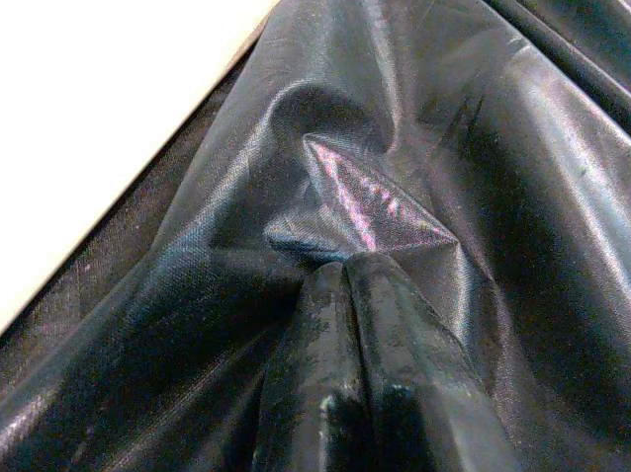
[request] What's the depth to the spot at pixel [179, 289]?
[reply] ~7.4 centimetres
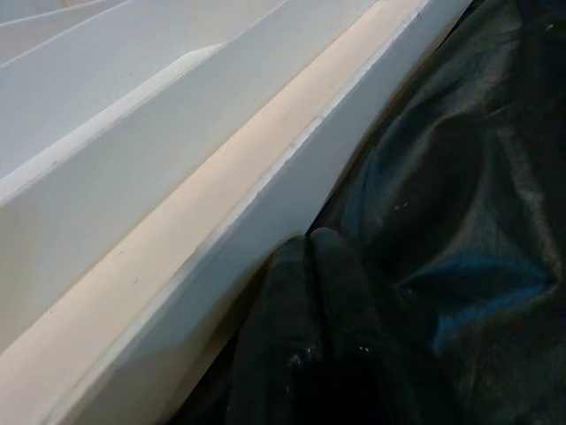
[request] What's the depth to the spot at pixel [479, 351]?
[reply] ~7.7 centimetres
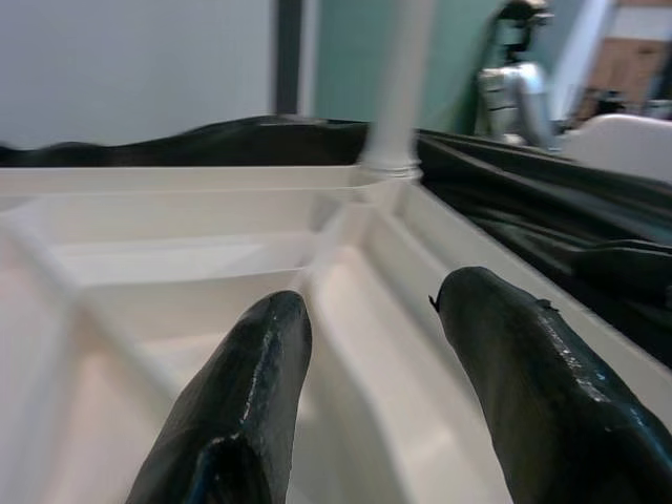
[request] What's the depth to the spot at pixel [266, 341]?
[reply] ~7.1 centimetres
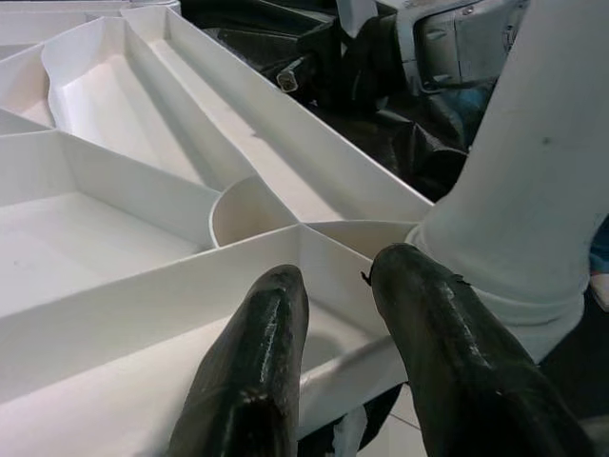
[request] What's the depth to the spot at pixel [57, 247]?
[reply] ~16.3 centimetres
